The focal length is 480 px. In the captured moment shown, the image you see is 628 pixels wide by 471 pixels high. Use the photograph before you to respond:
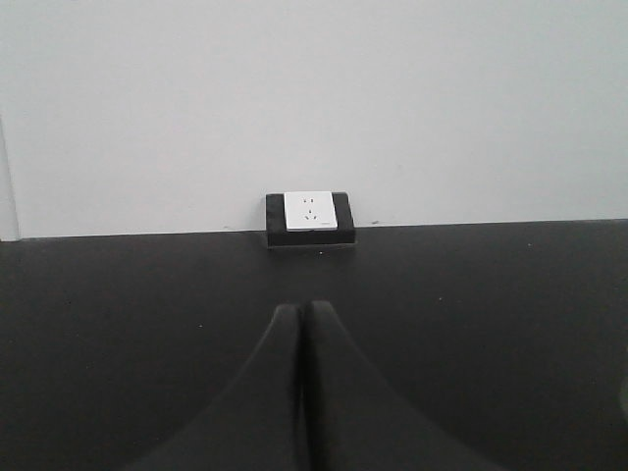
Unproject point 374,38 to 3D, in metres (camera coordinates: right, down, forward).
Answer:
(0.115, -0.288, 0.800)

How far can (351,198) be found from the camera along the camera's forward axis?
88.3 cm

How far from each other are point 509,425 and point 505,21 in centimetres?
66.6

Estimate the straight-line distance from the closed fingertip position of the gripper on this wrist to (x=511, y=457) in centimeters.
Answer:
32.4

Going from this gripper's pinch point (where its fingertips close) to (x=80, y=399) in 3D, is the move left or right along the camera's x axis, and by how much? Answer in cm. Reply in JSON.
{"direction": "left", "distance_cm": 19.5}

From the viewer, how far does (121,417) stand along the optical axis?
0.403m

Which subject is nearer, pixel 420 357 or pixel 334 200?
pixel 420 357

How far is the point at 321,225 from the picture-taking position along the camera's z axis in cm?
79.7

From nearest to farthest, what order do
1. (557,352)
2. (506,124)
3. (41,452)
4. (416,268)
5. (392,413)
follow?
(392,413) → (41,452) → (557,352) → (416,268) → (506,124)

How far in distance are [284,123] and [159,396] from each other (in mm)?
510

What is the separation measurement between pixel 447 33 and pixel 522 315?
481 mm

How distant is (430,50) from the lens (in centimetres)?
81.5

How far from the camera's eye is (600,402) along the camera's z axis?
42.0cm

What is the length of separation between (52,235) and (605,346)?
824mm

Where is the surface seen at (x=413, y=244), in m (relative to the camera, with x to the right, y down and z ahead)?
(0.180, 0.052, 0.800)

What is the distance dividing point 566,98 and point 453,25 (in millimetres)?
250

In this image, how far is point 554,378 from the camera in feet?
1.494

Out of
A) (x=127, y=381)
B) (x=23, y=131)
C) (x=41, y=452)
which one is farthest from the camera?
(x=23, y=131)

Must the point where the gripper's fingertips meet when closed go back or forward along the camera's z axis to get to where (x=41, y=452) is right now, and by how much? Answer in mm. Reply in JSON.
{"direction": "forward", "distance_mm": 246}

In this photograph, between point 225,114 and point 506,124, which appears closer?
point 225,114

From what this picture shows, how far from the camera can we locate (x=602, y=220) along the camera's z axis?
0.944 m

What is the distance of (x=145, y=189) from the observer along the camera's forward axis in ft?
2.742

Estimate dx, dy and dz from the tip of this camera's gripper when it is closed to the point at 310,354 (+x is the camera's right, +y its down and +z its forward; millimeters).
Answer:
(1, -1, -19)

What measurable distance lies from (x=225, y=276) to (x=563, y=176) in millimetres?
658

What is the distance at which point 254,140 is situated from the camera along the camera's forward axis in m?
0.832

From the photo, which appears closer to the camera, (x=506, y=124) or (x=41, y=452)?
(x=41, y=452)

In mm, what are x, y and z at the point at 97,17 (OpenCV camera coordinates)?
(-316, -300, 745)
